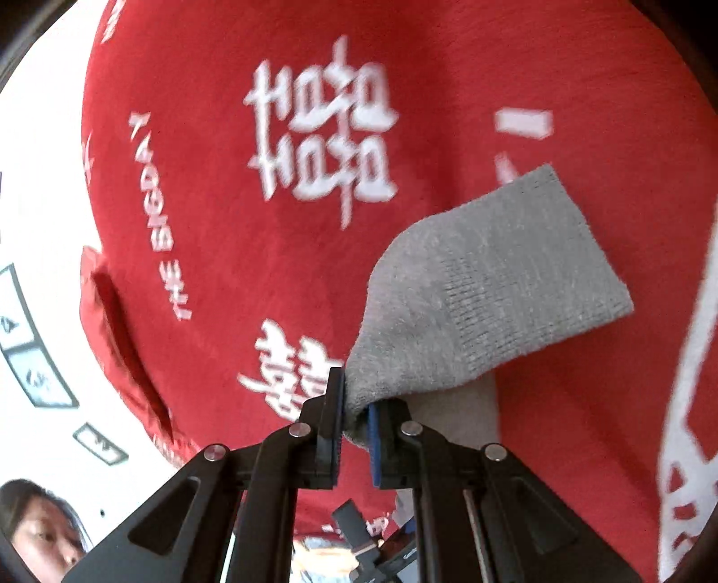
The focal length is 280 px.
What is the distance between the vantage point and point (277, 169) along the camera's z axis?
0.898 ft

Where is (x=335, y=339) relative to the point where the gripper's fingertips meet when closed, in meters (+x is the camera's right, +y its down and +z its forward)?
(-0.024, 0.010, 0.242)

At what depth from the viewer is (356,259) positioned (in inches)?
12.71

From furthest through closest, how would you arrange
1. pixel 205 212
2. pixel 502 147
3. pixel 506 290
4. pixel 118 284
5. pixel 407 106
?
1. pixel 118 284
2. pixel 205 212
3. pixel 407 106
4. pixel 502 147
5. pixel 506 290

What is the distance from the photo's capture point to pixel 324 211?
0.297 meters

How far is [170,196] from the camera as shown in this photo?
11.66 inches

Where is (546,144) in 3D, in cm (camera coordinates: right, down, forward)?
(12.0, -10.0, 11.8)

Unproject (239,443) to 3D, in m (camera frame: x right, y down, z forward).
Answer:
(-0.259, 0.318, 0.542)

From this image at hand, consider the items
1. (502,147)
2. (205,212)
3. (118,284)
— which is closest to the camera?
(502,147)

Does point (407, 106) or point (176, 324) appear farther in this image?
point (176, 324)

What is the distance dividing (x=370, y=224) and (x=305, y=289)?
0.376ft

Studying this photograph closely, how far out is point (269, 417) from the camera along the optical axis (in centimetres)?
47.9

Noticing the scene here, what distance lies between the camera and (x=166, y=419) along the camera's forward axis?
48.0cm

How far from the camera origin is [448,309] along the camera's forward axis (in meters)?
0.103

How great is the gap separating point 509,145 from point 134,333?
62.1 centimetres

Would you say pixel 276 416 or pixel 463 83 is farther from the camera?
pixel 276 416

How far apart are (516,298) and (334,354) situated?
30.9 cm

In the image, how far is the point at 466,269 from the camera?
0.346ft

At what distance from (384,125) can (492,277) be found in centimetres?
22.1

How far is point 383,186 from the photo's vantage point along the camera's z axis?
0.897ft

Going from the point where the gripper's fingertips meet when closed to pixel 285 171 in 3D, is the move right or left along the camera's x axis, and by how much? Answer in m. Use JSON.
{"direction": "left", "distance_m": 0.076}

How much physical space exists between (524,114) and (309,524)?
1225 millimetres

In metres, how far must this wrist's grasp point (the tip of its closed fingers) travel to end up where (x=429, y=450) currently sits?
0.070

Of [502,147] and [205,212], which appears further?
[205,212]

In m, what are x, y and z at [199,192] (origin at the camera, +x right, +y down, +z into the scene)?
(-0.195, -0.144, 0.292)

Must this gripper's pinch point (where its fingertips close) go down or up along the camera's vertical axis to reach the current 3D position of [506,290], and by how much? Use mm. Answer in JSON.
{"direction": "up", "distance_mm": 42}

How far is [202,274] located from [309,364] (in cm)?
20.4
